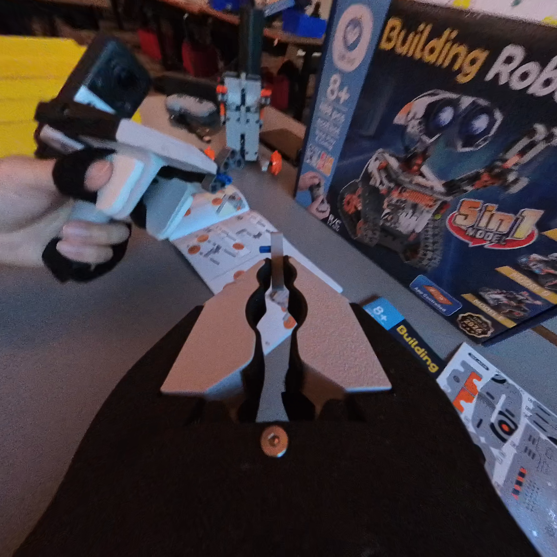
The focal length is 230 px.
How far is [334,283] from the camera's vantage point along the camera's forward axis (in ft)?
0.94

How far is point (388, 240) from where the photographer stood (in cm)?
28.5

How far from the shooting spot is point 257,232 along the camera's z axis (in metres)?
0.32

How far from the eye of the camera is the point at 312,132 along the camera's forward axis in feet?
1.00

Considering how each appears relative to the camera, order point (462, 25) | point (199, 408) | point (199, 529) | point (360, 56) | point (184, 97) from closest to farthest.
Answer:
point (199, 529) < point (199, 408) < point (462, 25) < point (360, 56) < point (184, 97)

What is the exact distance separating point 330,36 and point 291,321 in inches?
11.63

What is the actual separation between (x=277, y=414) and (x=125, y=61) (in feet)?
1.04

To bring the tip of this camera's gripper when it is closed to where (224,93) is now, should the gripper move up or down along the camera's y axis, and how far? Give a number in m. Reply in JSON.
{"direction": "up", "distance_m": 0.256}

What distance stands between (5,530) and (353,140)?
40.9cm

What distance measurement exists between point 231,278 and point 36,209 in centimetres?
16.4

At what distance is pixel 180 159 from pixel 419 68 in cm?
21.3

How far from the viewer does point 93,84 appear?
0.623 ft

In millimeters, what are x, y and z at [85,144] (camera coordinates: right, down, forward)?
(-136, -94, 164)

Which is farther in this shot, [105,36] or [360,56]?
[360,56]

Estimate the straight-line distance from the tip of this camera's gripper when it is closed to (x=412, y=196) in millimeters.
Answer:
180

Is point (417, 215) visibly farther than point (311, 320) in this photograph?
Yes

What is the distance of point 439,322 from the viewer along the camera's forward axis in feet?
0.90

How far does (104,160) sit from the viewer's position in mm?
146

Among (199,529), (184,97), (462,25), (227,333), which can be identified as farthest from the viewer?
(184,97)

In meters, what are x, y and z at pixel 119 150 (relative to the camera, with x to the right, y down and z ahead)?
(-0.102, -0.082, 0.150)

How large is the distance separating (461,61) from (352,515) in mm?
274

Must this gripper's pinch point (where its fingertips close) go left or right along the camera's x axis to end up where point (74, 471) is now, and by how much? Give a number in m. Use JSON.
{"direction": "left", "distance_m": 0.041}

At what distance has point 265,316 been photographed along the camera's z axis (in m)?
0.24

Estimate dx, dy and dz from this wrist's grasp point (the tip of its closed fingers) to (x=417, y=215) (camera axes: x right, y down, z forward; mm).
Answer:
(148, -53, 92)

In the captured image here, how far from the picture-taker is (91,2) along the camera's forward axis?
41.20 inches

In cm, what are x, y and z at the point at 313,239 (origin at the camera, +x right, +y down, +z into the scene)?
(4.9, -5.6, 33.3)

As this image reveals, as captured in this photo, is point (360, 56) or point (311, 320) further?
point (360, 56)
